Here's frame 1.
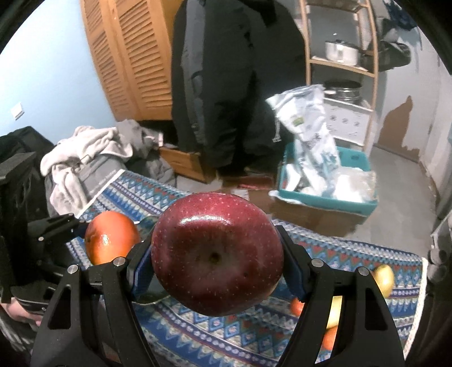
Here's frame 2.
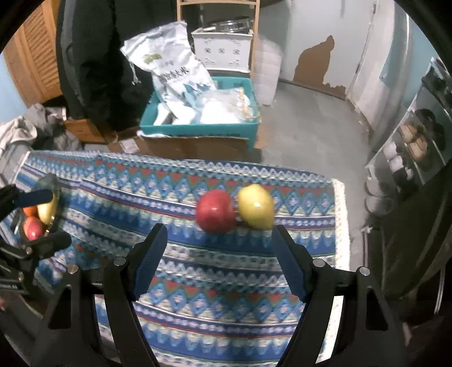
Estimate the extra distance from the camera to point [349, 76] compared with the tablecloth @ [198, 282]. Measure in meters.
0.744 m.

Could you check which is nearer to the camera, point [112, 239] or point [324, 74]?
The closer one is point [112, 239].

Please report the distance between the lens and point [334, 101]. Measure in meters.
About 1.177 m.

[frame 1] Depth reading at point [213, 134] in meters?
Maybe 0.577 m.

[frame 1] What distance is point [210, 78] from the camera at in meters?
Depth: 0.470 m.

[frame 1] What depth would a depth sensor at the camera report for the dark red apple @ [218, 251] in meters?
0.070 m, roughly.

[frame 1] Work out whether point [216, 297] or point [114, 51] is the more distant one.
That's point [114, 51].

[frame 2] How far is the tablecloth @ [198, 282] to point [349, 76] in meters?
Approximately 1.797 m.

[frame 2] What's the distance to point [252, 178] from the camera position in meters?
Its depth is about 0.333 m.

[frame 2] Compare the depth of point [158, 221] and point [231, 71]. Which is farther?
Point [231, 71] lies farther out.

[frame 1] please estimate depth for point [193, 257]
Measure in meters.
Its depth is about 0.070 m.

